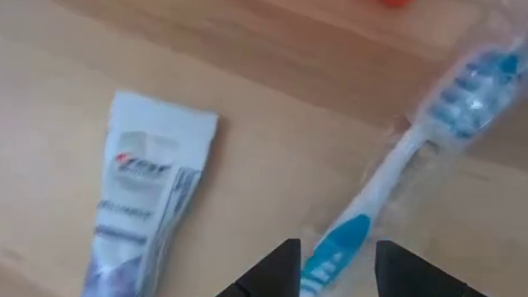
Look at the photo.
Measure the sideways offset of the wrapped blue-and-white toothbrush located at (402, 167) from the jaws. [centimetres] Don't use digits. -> two centimetres right
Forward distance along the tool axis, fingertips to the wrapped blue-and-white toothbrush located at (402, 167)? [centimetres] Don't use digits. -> two centimetres
